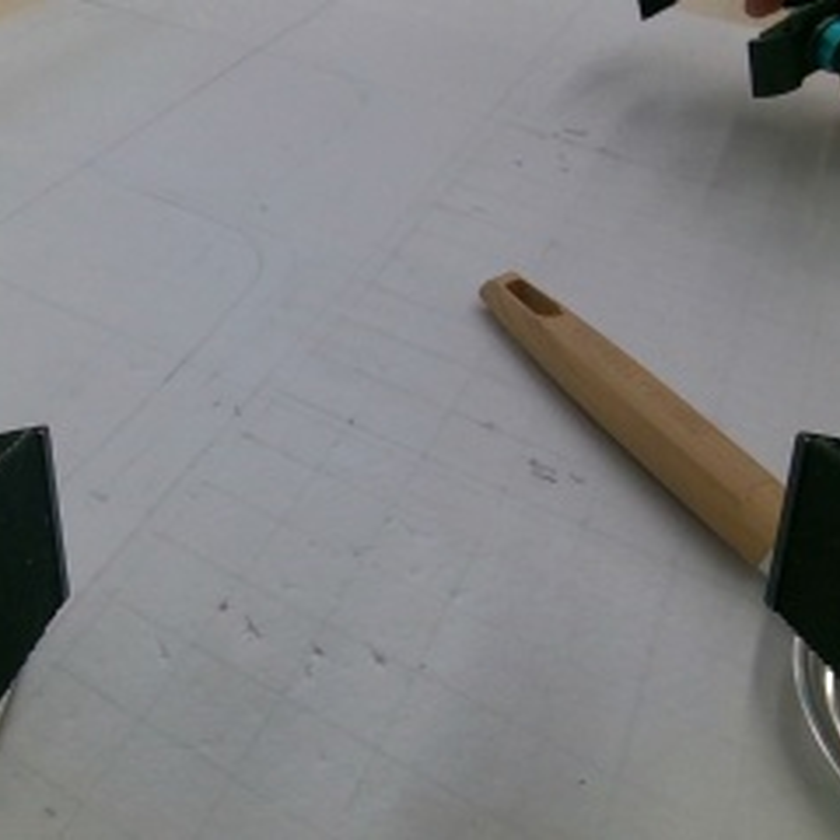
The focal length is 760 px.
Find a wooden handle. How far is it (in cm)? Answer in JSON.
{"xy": [722, 484], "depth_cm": 18.9}
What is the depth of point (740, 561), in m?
0.194
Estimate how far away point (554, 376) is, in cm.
22.9
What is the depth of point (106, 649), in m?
0.169
